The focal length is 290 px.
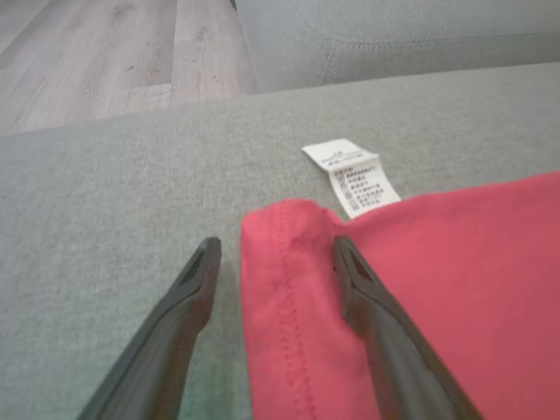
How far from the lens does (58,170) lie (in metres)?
0.161

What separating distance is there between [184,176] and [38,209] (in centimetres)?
7.6

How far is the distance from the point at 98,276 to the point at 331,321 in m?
0.095

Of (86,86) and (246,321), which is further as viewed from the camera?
(86,86)

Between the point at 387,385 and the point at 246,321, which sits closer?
the point at 387,385

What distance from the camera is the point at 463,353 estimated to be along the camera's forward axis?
88 mm

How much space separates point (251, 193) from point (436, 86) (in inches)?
6.55

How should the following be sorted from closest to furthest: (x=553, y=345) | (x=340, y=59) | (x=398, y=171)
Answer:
1. (x=553, y=345)
2. (x=398, y=171)
3. (x=340, y=59)

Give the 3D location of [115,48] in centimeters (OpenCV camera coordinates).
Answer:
(-64.3, -63.4, 110.9)

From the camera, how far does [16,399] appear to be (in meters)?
0.085

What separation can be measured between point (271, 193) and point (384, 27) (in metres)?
0.331

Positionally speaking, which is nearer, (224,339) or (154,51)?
(224,339)

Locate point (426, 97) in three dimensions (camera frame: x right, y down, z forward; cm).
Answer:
(10.0, -7.7, 19.9)

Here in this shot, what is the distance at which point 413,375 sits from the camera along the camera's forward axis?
0.194 ft

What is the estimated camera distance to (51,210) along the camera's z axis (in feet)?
0.456

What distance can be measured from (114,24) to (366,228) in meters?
1.607

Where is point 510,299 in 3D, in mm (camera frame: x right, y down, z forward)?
(82, 32, 98)

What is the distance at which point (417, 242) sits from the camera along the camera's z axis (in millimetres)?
115

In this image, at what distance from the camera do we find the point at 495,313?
0.096 meters

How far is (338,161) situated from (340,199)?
22 millimetres

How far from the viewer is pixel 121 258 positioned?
4.65 inches

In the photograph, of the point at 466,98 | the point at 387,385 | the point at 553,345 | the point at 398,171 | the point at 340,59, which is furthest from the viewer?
the point at 340,59

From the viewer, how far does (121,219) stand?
0.435ft
